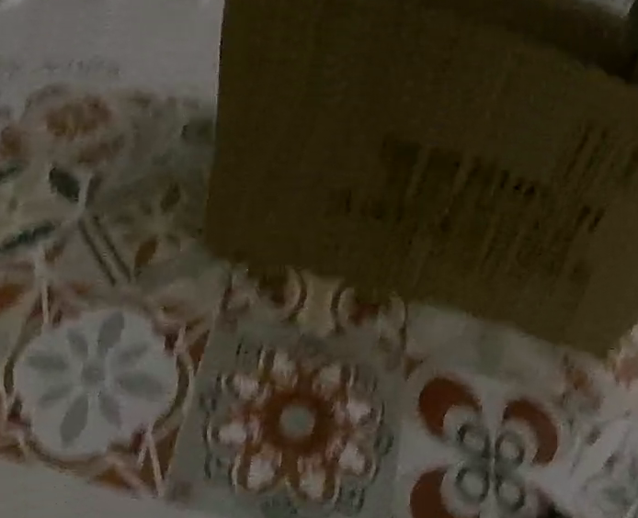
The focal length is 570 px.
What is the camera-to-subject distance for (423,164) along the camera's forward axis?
228 millimetres

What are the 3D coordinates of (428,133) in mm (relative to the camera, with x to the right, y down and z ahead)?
(44, -51, 217)

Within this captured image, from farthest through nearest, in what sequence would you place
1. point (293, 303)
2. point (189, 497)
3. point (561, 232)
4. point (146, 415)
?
point (293, 303) → point (561, 232) → point (146, 415) → point (189, 497)

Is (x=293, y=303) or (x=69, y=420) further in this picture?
(x=293, y=303)

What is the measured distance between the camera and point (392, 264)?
0.894ft

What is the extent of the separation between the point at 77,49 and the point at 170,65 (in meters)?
0.093

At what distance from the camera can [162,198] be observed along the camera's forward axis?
0.311 metres

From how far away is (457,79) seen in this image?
0.199m

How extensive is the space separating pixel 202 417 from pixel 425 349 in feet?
0.369

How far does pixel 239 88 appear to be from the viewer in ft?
0.704

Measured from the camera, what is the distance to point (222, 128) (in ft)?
0.753

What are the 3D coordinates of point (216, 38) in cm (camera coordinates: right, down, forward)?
(-8.2, -20.5, 48.2)

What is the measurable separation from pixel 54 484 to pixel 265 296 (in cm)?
13.2

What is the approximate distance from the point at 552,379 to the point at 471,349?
1.92 inches

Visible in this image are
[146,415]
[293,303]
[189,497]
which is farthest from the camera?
[293,303]

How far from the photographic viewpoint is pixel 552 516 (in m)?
0.210

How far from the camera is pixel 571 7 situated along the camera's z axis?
11.46 inches

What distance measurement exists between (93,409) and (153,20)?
1.383 ft

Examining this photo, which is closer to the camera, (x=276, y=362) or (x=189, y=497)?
(x=189, y=497)

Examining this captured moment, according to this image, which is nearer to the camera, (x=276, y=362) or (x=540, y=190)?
(x=540, y=190)

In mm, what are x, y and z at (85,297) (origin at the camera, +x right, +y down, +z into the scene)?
(-110, 15, 253)

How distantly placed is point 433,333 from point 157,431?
0.142 meters

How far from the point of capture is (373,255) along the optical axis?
271mm
